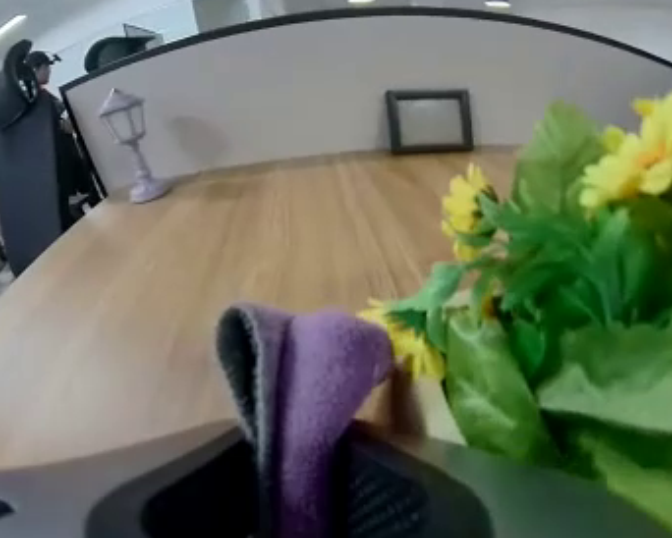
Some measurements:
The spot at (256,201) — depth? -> 0.388 m.
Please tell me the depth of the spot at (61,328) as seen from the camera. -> 0.204 m.
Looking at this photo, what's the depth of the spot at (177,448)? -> 0.069 m.
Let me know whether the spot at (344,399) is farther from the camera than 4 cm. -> Yes.
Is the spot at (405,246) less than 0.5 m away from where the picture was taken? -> Yes.
